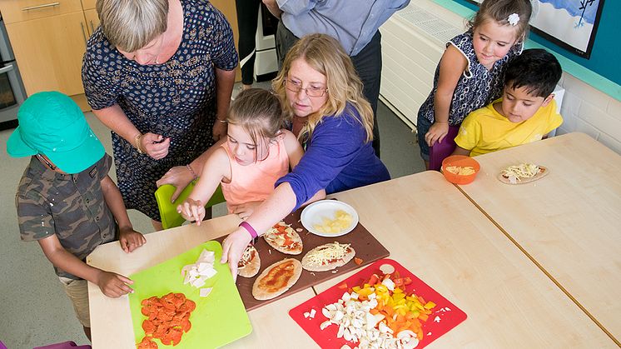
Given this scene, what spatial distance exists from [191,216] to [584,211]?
1.20 m

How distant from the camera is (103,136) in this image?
3.42m

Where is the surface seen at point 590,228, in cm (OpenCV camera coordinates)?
(84, 16, 156)

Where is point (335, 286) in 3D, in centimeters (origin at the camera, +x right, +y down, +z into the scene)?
(6, 29, 135)

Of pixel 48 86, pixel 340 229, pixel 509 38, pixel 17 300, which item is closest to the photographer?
pixel 340 229

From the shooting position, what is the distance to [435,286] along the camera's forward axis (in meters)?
1.36

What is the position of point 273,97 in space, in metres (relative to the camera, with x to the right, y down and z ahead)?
(-0.11, -0.24, 1.62)

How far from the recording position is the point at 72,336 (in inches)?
83.1

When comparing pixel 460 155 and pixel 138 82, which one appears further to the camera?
pixel 460 155

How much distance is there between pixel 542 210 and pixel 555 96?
72 cm

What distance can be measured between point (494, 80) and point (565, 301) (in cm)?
102

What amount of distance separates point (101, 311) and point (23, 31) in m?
2.57

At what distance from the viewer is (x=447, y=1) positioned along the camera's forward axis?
2787mm

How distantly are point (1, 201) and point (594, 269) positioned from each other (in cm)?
282

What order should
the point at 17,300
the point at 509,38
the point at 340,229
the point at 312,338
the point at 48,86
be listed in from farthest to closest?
the point at 48,86 → the point at 17,300 → the point at 509,38 → the point at 340,229 → the point at 312,338

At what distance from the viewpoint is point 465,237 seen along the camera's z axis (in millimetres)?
1514

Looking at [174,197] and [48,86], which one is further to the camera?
[48,86]

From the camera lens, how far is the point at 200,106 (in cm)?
185

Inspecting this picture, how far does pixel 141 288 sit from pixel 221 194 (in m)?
0.56

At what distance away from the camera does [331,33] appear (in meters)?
2.09

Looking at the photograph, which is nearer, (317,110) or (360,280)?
(360,280)

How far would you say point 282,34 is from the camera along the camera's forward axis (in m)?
2.19

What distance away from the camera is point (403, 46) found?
3.10m
